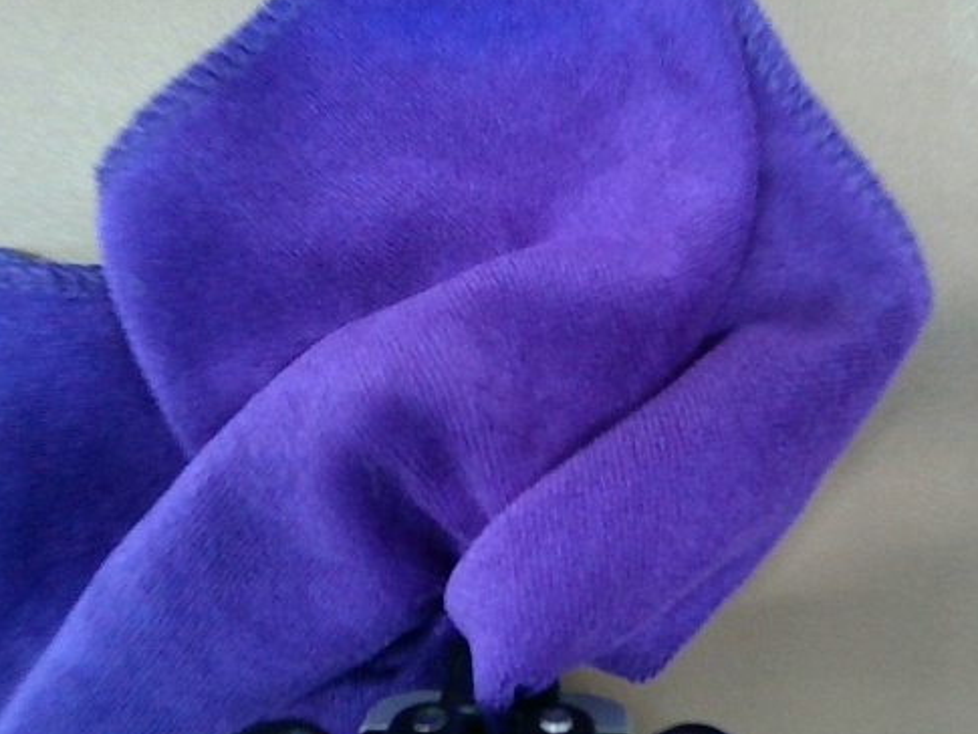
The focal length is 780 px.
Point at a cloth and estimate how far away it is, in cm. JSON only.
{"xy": [507, 295], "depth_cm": 13.8}
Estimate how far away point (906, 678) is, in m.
0.17
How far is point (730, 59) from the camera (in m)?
0.14
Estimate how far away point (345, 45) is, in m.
0.15
